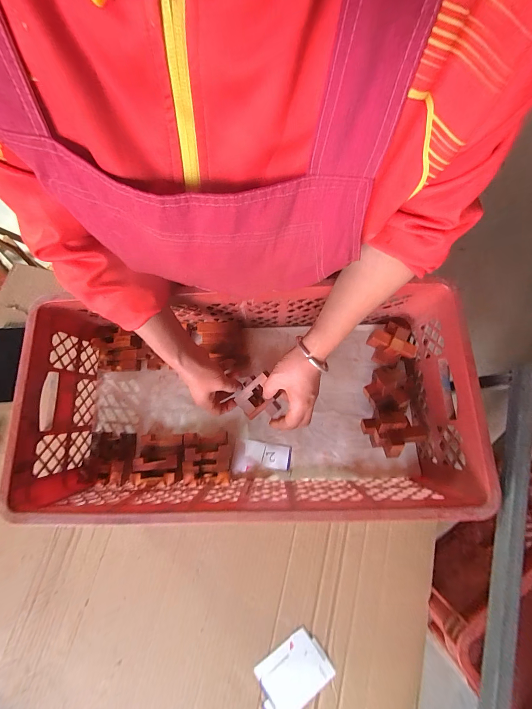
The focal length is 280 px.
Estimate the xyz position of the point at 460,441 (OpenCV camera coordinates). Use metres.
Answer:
(0.279, 0.124, 0.413)

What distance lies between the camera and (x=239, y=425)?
0.544 m

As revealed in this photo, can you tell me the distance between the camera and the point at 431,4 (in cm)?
13.4

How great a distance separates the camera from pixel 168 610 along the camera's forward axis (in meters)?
0.495

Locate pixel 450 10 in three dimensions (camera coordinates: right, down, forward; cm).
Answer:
(9.1, -16.9, 13.6)

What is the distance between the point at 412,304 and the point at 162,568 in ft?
2.158

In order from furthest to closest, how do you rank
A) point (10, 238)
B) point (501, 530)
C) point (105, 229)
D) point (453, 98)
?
point (10, 238) > point (501, 530) > point (105, 229) > point (453, 98)

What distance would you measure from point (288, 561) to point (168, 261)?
541 mm

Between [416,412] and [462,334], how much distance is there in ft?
0.624

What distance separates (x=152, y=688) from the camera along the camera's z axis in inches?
18.46

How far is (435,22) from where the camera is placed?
139 millimetres

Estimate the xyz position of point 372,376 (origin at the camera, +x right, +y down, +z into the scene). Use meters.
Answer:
(0.204, 0.041, 0.545)

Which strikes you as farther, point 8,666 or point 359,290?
point 8,666

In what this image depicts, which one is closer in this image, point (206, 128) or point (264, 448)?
point (206, 128)

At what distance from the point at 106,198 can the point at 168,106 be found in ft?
0.274

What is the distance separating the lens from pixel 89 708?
0.464m

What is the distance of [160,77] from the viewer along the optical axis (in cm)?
15.2

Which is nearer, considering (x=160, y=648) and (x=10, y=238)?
(x=160, y=648)

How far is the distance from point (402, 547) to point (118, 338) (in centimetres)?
64.4

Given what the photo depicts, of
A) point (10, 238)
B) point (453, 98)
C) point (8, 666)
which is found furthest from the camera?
point (10, 238)

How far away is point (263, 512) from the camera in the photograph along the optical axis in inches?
14.23

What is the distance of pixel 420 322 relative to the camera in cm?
49.9

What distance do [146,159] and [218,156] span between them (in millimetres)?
50
